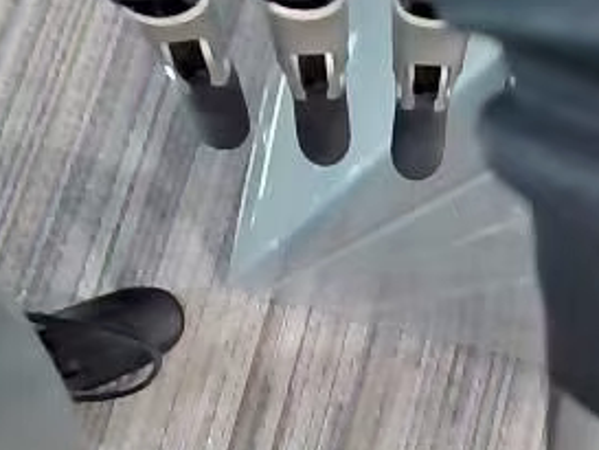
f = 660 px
Can you tell me whether point (540,38) or point (466,343) is closer to the camera? Tell me briefly.
Answer: The closer one is point (540,38).
Measure point (516,402) to point (99,97), straight line. Roughly is fine. Tell me briefly.
Answer: I'd say 479 mm.
the camera and point (12,38) less than 1000 mm apart? Yes or no?
Answer: yes
Now find how far point (12,38) is from point (540,38). Roughly is fine. Tell me briefly.
Answer: It's about 612 mm.
